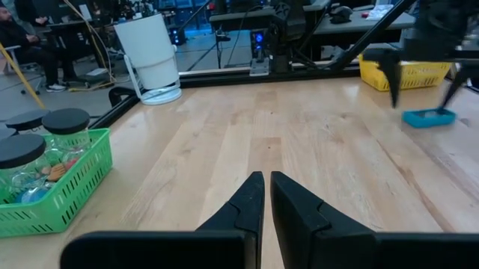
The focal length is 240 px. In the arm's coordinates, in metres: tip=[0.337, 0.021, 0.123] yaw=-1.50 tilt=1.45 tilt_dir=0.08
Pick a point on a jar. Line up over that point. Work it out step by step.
Jar: pixel (65, 122)
Spot straight below the gripper: below the image
Offset right in the image ≈ -0.212 m
Offset up in the image ≈ 0.160 m
Image right, in the arm's axes = (cos(yaw), sin(yaw)) = (cos(-1.50), sin(-1.50)) = (0.071, -0.997)
Image up, in the arm's axes = (-sin(yaw), cos(yaw)) = (0.997, 0.071)
Move = offset right · image right + offset up · image up = -0.212 · (0.071, -0.997) + 0.160 · (0.997, 0.071) = (0.144, 0.223) m
New position = tip + move = (0.337, 0.021) + (0.144, 0.223) = (0.481, 0.244) m
Distance to move = √(0.144² + 0.223²) = 0.265 m
Lined up before the move (within 0.02 m)? 0.265 ≥ 0.02, so no
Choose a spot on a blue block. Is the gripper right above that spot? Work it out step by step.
Blue block: pixel (421, 119)
Spot straight below the gripper: below the image
Offset right in the image ≈ 0.256 m
Offset up in the image ≈ 0.251 m
Image right, in the arm's axes = (cos(yaw), sin(yaw)) = (cos(-1.50), sin(-1.50)) = (0.071, -0.997)
Image up, in the arm's axes = (-sin(yaw), cos(yaw)) = (0.997, 0.071)
Move = offset right · image right + offset up · image up = 0.256 · (0.071, -0.997) + 0.251 · (0.997, 0.071) = (0.268, -0.237) m
New position = tip + move = (0.337, 0.021) + (0.268, -0.237) = (0.605, -0.216) m
Distance to move = √(0.268² + (-0.237)²) = 0.358 m
Lined up (within 0.02 m)? 0.358 ≥ 0.02, so no
